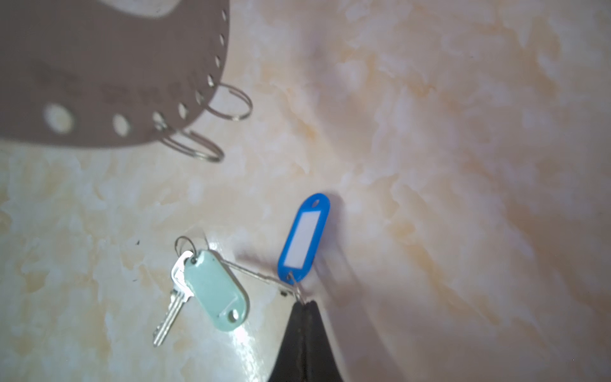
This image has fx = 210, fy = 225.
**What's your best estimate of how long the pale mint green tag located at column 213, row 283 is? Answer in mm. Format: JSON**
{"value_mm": 45}

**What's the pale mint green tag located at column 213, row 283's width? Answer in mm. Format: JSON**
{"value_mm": 26}

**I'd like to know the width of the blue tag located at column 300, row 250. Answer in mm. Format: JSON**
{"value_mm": 18}

